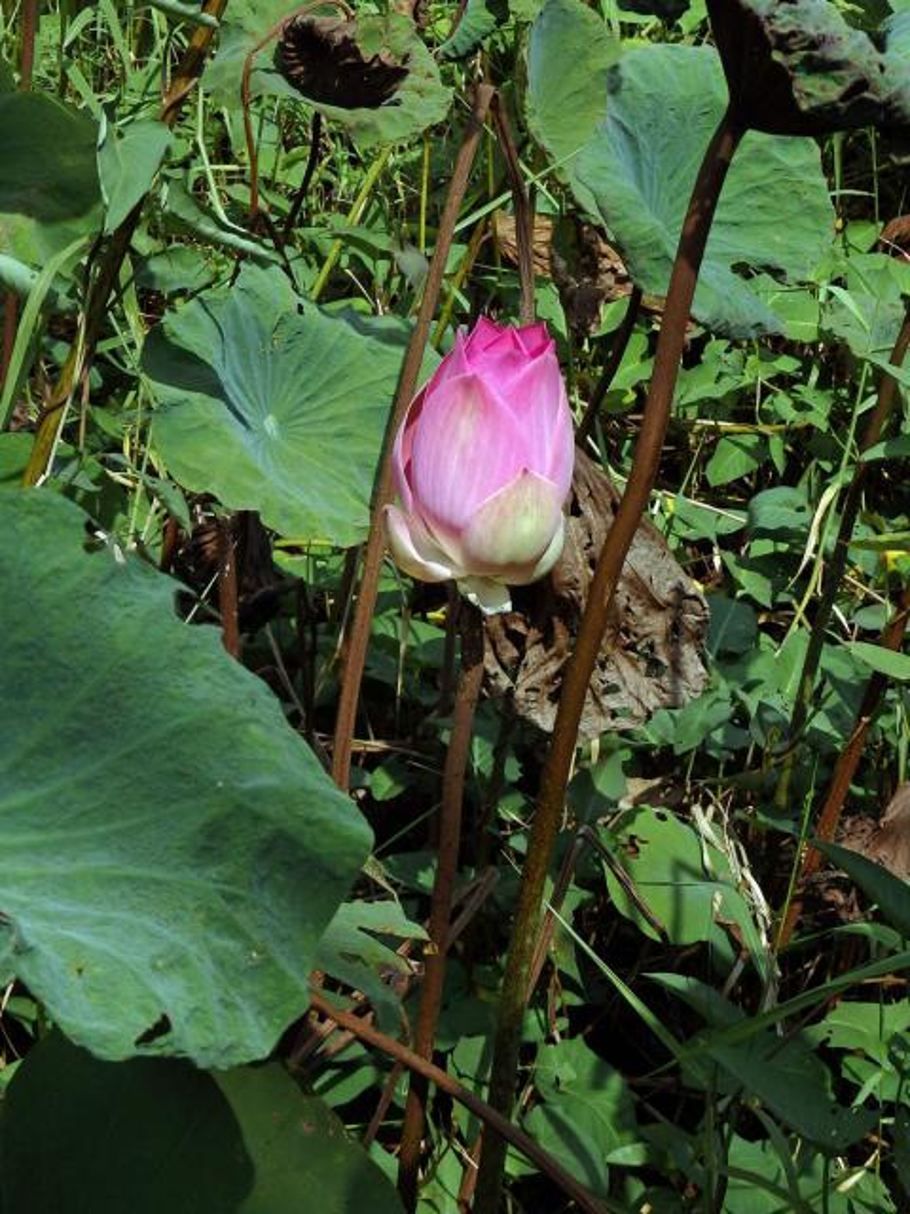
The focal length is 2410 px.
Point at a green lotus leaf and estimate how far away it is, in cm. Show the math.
Pixel: (275, 404)
Edge pixels: (188, 304), (368, 522)
Size in the image = sqrt((368 - 188)**2 + (522 - 304)**2) = 283 px
True size ~ 14.8 cm
Distance = focal length * true size / size in the image = 2410 * 14.8 / 283 = 126.0 cm
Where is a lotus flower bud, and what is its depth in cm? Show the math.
Pixel: (486, 467)
Edge pixels: (463, 592), (509, 331)
Size in the image = sqrt((509 - 463)**2 + (592 - 331)**2) = 265 px
True size ~ 11.5 cm
Distance = focal length * true size / size in the image = 2410 * 11.5 / 265 = 104.6 cm
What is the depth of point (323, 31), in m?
1.215
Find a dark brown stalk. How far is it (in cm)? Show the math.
Pixel: (590, 649)
Edge pixels: (476, 1203), (727, 118)
Size in the image = sqrt((727 - 476)**2 + (1203 - 118)**2) = 1114 px
True size ~ 45.3 cm
Distance = focal length * true size / size in the image = 2410 * 45.3 / 1114 = 98.0 cm
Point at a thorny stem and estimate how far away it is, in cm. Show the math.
Pixel: (395, 420)
Edge pixels: (338, 784), (480, 90)
Size in the image = sqrt((480 - 338)**2 + (784 - 90)**2) = 708 px
True size ~ 33.1 cm
Distance = focal length * true size / size in the image = 2410 * 33.1 / 708 = 112.7 cm
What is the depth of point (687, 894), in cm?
135.8
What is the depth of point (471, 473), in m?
1.031
